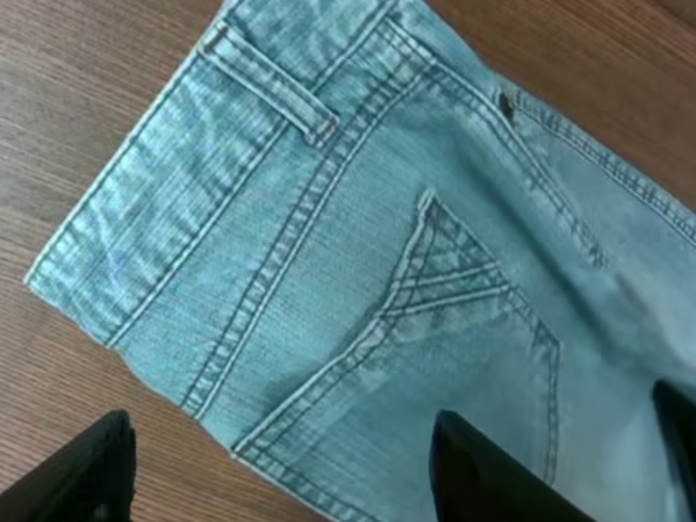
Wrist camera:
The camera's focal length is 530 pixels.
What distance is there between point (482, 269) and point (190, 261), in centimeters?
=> ~14.4 cm
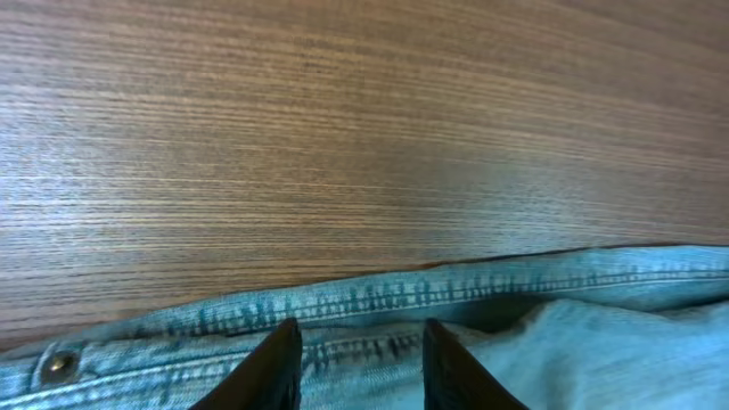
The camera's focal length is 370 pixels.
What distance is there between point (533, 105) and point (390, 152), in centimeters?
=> ~8.4 cm
